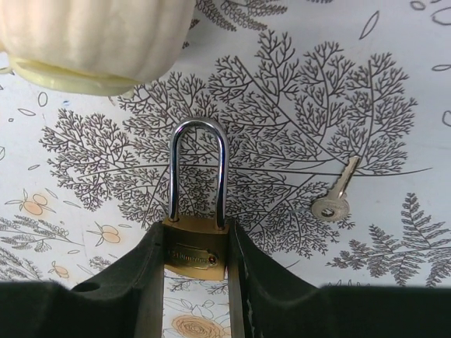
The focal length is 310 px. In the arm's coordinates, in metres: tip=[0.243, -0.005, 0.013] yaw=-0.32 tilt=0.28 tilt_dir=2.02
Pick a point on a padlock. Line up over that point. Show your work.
Padlock: at (194, 255)
Spot straight below the gripper: (199, 229)
Offset right in the image ≈ 0.002 m
Offset up in the image ≈ 0.002 m
Image right, in the arm's axes = (cos(yaw), sin(yaw)) = (cos(-0.32), sin(-0.32)) = (0.949, -0.315)
Image up, in the arm's axes = (-sin(yaw), cos(yaw)) = (0.315, 0.949)
Move = offset right · image right + offset up · image up = 0.002 · (0.949, -0.315) + 0.002 · (0.315, 0.949) = (0.003, 0.001) m
New position = tip + move = (0.243, -0.005) + (0.003, 0.001) = (0.246, -0.004) m
Distance to move = √(0.003² + 0.001²) = 0.003 m
Already lined up (within 0.02 m)? 0.003 < 0.02, so yes
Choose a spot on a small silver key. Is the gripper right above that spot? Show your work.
Small silver key: at (335, 204)
Spot straight below the gripper: (199, 229)
Offset right in the image ≈ 0.058 m
Offset up in the image ≈ 0.022 m
Image right, in the arm's axes = (cos(yaw), sin(yaw)) = (cos(-0.32), sin(-0.32)) = (0.949, -0.315)
Image up, in the arm's axes = (-sin(yaw), cos(yaw)) = (0.315, 0.949)
Move = offset right · image right + offset up · image up = 0.058 · (0.949, -0.315) + 0.022 · (0.315, 0.949) = (0.062, 0.003) m
New position = tip + move = (0.243, -0.005) + (0.062, 0.003) = (0.305, -0.002) m
Distance to move = √(0.062² + 0.003²) = 0.062 m
Lined up (within 0.02 m)? 0.062 ≥ 0.02, so no
